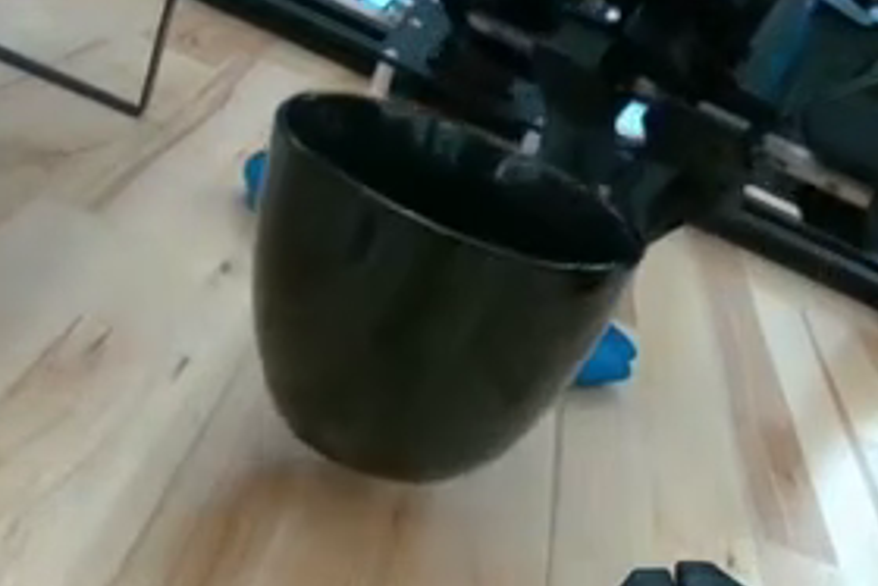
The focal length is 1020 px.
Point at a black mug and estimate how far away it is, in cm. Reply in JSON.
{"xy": [449, 261], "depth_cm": 26.4}
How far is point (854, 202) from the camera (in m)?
0.35
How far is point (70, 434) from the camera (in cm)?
29.9
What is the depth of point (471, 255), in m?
0.26
